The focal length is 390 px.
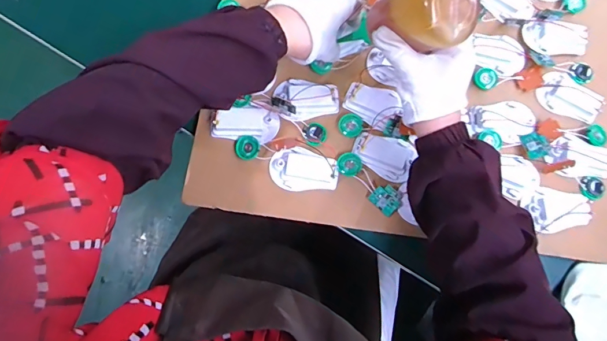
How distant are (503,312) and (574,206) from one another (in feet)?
0.68

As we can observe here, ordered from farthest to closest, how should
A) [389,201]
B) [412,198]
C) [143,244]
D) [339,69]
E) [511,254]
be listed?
[143,244]
[339,69]
[389,201]
[412,198]
[511,254]

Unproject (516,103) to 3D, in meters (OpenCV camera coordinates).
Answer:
(0.268, -0.084, 0.489)

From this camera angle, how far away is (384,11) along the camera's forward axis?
0.36 meters

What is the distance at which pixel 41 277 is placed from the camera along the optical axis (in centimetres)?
24.2

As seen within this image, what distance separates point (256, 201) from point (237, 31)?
0.627 feet

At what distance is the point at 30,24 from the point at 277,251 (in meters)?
0.43

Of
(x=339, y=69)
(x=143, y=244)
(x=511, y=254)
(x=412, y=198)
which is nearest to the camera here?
(x=511, y=254)

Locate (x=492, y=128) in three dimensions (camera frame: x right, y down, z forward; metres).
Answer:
(0.228, -0.051, 0.470)

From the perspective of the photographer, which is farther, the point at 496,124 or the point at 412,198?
the point at 496,124

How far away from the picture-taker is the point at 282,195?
1.491 feet

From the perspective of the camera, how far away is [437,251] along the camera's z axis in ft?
1.23

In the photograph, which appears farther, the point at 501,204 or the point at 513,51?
the point at 513,51

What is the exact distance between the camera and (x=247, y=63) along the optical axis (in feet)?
1.16

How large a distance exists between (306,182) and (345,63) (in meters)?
0.16

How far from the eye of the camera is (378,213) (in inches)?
17.76

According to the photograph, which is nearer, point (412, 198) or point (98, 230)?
point (98, 230)

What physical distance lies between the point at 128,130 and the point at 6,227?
4.08 inches

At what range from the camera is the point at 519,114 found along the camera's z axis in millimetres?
481

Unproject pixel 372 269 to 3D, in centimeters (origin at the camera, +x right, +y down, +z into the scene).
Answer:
(11.0, 15.9, 62.5)

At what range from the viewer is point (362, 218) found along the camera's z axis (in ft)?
1.48

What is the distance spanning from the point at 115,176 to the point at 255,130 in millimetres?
179

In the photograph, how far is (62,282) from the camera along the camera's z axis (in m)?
0.25
